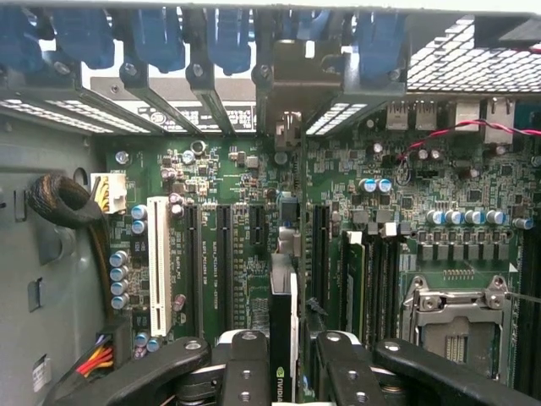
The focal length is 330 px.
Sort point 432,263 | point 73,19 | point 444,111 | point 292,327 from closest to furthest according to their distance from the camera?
point 73,19
point 292,327
point 444,111
point 432,263

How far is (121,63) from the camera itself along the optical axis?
10.0cm

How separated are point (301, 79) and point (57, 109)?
97 mm

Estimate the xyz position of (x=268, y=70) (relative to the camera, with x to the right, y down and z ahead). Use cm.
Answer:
(0.0, -4.1, 10.1)

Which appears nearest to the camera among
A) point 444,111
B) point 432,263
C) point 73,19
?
point 73,19

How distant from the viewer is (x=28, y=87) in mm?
101

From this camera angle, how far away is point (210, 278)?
217mm

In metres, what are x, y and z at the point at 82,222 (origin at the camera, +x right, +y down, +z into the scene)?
(-0.090, 0.007, 0.159)

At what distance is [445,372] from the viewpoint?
8.7cm

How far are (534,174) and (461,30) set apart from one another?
167 mm

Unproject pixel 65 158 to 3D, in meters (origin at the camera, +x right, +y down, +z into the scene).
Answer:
(-0.110, -0.026, 0.178)

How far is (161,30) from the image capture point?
8.7cm

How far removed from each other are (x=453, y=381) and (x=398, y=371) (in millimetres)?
14

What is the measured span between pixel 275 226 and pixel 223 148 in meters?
0.060

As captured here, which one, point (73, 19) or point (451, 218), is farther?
point (451, 218)

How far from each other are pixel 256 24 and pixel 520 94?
163 millimetres

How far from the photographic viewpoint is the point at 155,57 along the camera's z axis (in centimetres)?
9.2

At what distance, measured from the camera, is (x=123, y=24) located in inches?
3.65

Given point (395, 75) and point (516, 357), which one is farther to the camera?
point (516, 357)

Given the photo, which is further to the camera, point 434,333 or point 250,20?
point 434,333

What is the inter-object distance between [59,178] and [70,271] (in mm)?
57

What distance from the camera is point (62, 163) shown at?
0.572 ft

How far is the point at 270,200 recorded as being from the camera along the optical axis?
21.5cm
